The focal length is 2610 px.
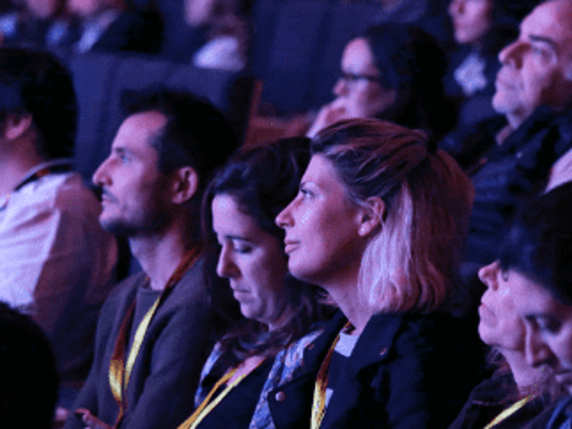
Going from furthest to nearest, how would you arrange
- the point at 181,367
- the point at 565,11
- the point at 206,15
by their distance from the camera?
the point at 206,15, the point at 565,11, the point at 181,367

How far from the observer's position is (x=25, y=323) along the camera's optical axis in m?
2.68

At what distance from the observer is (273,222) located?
368cm

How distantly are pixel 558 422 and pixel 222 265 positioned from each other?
114 centimetres

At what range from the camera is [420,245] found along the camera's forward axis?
11.1 feet

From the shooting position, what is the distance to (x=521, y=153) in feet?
16.8

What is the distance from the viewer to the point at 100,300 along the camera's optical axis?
4.77 metres

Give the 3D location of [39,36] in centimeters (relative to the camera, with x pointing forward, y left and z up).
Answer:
(1056, 99, 72)

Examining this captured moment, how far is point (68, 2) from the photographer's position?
34.7 feet

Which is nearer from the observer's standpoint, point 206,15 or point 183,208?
point 183,208

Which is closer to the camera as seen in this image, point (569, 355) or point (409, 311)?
point (569, 355)

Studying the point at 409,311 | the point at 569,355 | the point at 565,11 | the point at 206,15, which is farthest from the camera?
the point at 206,15

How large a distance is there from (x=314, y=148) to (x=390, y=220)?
191 mm

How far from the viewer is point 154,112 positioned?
14.2 ft

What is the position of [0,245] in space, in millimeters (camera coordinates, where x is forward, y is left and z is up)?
(4599, 500, -54)

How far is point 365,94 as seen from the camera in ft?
18.9

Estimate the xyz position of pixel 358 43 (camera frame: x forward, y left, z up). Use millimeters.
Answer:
(5823, -162, 381)

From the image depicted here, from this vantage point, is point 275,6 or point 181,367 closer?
point 181,367

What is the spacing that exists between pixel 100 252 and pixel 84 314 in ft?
0.40

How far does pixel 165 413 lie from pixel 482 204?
1.48 meters

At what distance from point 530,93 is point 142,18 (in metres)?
4.77

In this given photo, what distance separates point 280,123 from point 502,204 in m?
2.59

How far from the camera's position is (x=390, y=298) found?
3.31 m
